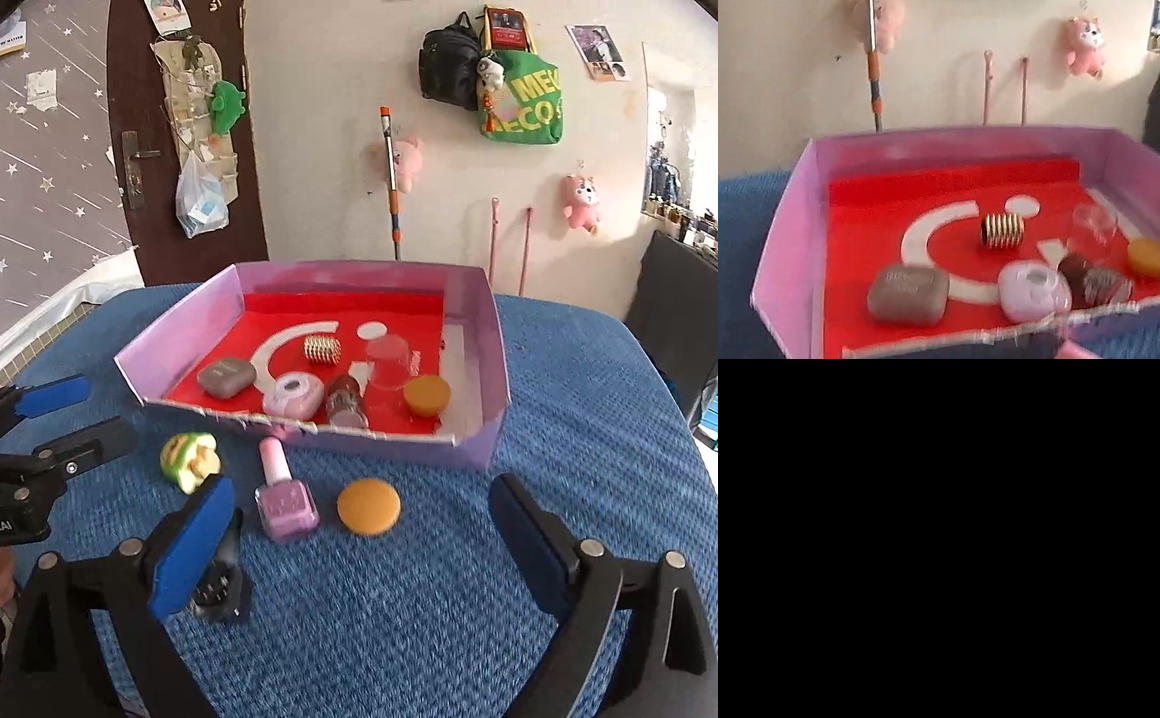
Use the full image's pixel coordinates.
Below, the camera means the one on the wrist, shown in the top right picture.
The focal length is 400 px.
1. What is the distance between the camera and the pink box near (784, 268), in centimeters? A rough figure will do.
I'd estimate 22 centimetres.
2. i need the depth for the gold coil near (1001, 232)
Report lengths in centimeters. A rough figure will do.
That's 30 centimetres.
3. From where this photo was taken, how far away is the pink round case near (1033, 291), in centimeters? A rough figure will do.
It's roughly 23 centimetres from the lens.
4. Which of the grey case near (908, 295) and the spot at (1012, 57) is at the front, depth-wise?
The grey case near (908, 295) is closer.
5. Give me the depth of the spot at (807, 14). Report lengths in centimeters. A rough figure will do.
128 centimetres from the camera.
6. Between the spot at (732, 312) and the spot at (750, 245), which is further from where the shot was taken?
The spot at (750, 245) is deeper.
7. Give me the range from the camera to the spot at (1144, 242). Report lengths in centimeters. A rough figure will do.
Roughly 29 centimetres.
